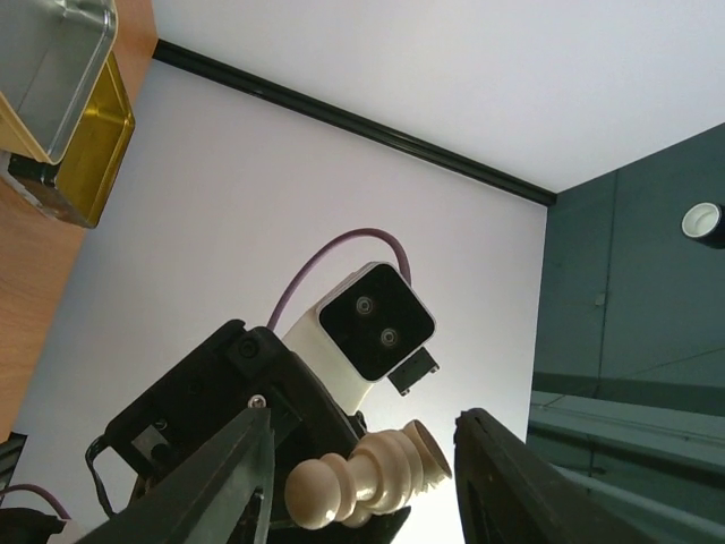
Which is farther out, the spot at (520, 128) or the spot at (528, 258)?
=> spot at (528, 258)
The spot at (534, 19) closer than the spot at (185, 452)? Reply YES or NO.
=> NO
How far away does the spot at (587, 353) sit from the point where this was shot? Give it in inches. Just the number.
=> 94.5
